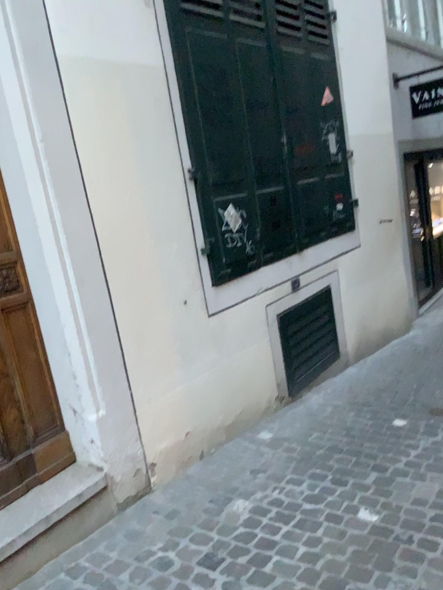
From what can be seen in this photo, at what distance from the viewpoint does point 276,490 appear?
8.38ft

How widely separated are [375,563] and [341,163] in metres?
3.43

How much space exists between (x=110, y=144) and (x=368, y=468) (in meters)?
2.11

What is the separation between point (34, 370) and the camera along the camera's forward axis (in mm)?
2392

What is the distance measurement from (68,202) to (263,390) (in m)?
1.89

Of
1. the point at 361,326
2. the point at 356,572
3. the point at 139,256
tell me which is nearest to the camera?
the point at 356,572

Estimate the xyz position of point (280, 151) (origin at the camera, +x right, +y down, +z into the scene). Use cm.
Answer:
(42, -103, 368)

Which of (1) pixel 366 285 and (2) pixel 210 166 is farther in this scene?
(1) pixel 366 285

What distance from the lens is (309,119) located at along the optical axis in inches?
161

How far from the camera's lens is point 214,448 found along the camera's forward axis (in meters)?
3.09

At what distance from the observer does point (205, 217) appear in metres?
3.03

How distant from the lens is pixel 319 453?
2.94 metres

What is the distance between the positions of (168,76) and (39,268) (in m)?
1.29

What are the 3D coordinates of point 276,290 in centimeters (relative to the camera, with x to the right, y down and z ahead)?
(38, -3, 364)

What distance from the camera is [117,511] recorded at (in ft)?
8.07

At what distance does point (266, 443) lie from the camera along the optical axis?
3.14 m

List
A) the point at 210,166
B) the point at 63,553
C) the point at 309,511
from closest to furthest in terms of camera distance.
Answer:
1. the point at 63,553
2. the point at 309,511
3. the point at 210,166

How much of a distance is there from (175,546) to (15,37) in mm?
2220

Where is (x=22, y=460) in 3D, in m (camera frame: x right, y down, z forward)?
(-0.89, 0.74, 2.30)

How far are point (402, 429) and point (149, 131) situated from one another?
90.4 inches

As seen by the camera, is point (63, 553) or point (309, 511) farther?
point (309, 511)

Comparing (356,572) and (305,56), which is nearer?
(356,572)

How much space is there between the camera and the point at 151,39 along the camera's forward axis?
8.89 ft
